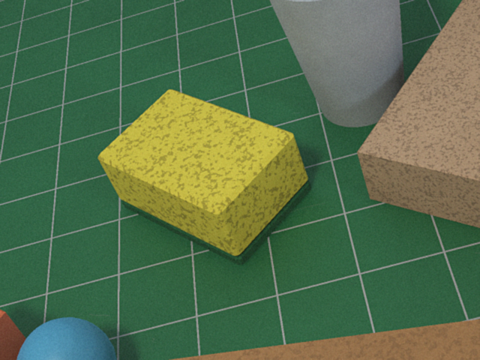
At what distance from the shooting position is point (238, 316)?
0.411m

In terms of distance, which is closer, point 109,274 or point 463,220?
point 463,220

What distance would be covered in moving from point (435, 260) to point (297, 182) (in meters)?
0.079

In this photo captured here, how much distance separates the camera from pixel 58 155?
1.752ft

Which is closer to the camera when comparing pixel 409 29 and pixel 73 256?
pixel 73 256

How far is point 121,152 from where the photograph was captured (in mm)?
455

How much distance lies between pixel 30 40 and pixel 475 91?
13.33 inches

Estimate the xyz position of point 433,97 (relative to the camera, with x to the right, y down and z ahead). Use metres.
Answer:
(0.090, -0.038, 0.426)

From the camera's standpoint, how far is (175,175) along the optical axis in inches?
16.96

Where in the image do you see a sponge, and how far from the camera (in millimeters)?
[207, 174], 425 millimeters

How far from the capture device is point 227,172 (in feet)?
1.384

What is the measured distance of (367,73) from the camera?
1.469ft

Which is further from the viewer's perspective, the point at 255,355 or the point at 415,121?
the point at 415,121

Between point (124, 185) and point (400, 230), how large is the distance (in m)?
0.140

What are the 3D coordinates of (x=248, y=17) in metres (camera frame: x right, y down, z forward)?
(0.005, -0.103, 0.578)

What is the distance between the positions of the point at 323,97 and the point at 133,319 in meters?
0.149

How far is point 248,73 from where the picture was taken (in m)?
0.536

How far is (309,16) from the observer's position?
421 millimetres
